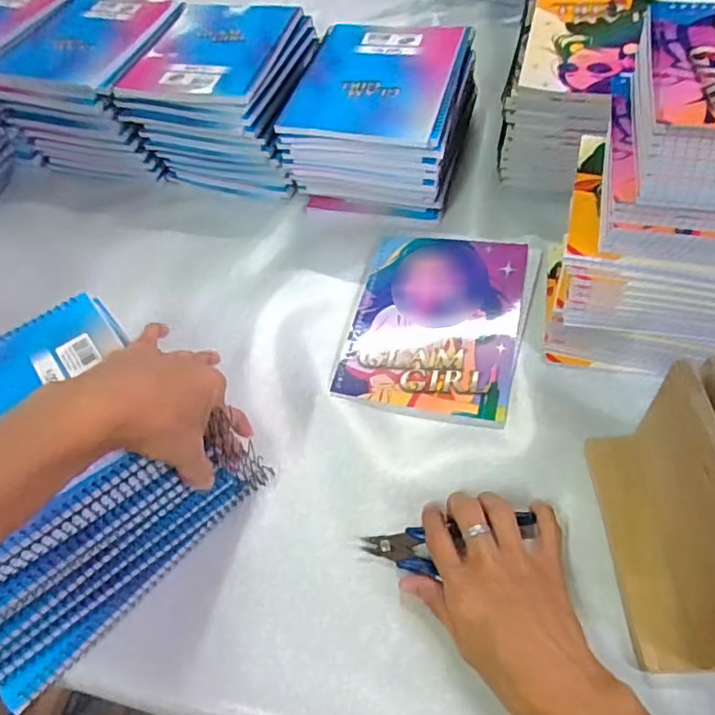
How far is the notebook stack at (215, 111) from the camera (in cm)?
69.3
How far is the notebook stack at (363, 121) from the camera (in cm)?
63.9
